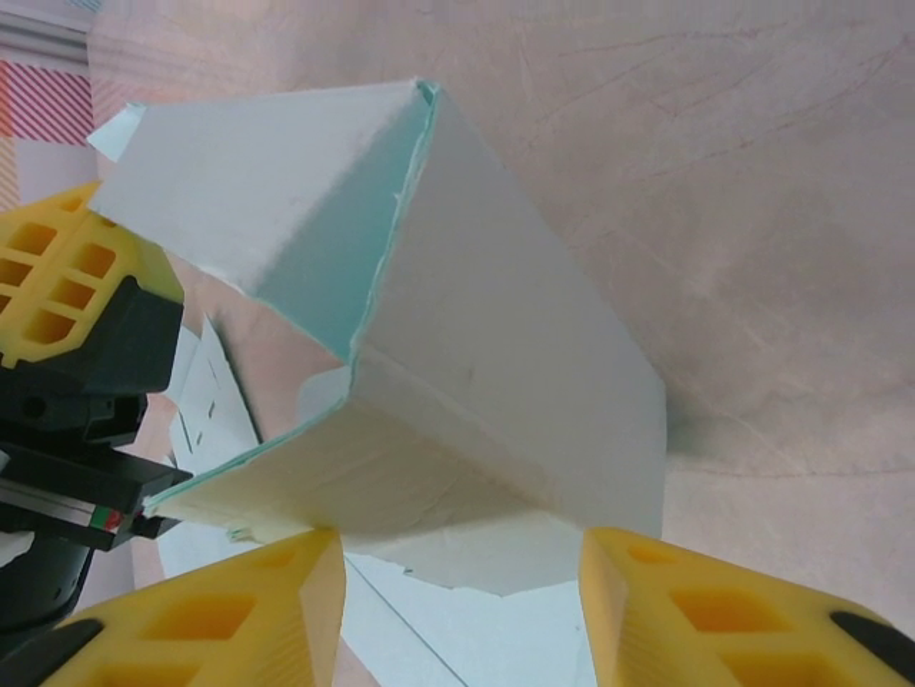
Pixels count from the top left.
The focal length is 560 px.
- Tell me how to nudge the arm so it's aiming right at the paper box seen at (421, 425).
- Shift it 0.2 inches left and 1.3 inches up.
